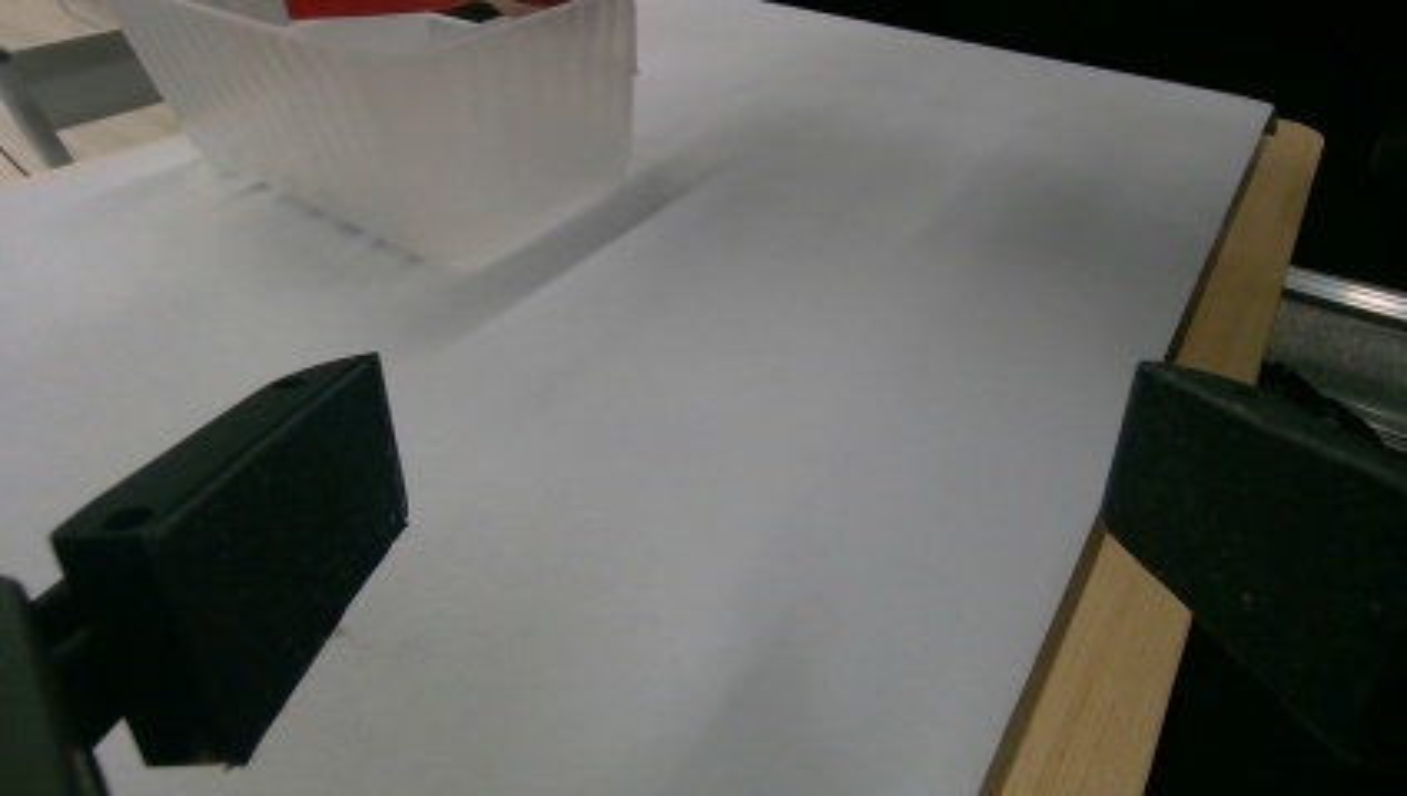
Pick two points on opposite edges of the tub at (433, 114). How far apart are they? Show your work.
True size ≈ 22.3 cm
Opposite edges: (190, 134), (632, 134)
Size in the image = 632 − 190 = 442 px
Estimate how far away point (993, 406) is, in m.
0.25
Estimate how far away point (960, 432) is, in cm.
24.0
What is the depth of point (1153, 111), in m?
0.46
